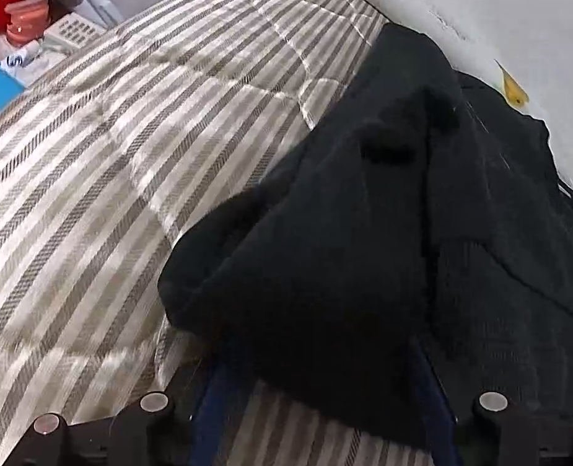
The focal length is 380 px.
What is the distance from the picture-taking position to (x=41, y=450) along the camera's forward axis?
5.8 cm

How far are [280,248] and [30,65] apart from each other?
0.347 metres

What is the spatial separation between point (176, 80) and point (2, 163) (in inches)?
3.49

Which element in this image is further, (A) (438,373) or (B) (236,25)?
(B) (236,25)

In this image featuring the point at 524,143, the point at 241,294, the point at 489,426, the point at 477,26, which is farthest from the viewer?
the point at 477,26

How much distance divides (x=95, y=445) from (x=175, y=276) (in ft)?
0.188

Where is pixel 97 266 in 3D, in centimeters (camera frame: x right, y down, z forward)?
(-6.1, 1.1, 11.1)

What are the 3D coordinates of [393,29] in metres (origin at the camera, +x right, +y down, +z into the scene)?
(0.086, -0.170, 0.275)

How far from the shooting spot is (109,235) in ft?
0.386

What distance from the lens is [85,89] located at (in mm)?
136

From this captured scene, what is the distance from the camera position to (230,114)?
0.558 ft

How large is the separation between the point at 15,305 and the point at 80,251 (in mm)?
29

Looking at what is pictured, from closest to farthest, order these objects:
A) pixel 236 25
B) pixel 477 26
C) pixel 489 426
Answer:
pixel 489 426 → pixel 236 25 → pixel 477 26

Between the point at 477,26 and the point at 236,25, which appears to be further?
the point at 477,26

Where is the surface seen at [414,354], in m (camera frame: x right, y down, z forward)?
(0.036, 0.035, 0.099)

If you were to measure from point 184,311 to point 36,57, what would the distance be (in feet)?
1.133

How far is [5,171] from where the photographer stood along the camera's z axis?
105 mm

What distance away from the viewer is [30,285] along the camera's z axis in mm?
96

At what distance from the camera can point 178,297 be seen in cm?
11.0

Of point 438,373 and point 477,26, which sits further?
point 477,26

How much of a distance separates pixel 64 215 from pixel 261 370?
0.082m

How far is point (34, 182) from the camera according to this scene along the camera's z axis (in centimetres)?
11.0

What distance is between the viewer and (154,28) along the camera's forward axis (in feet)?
0.565
